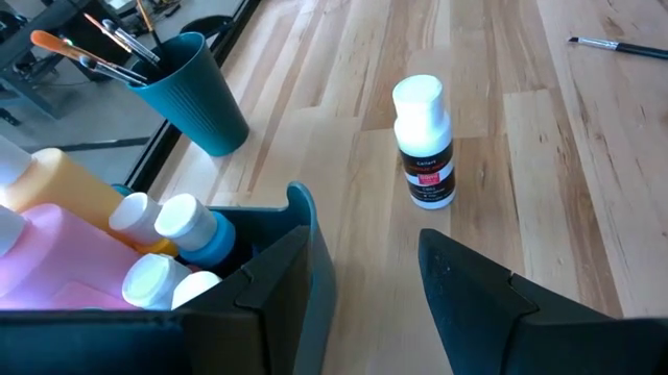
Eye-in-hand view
> Suppose the photo fades out column by column, beginning on the right. Is the teal cup gone before the middle of the picture?
No.
> Should a hand pushing the teal cup toward the gripper rest on its left side, camera's view?
Yes.
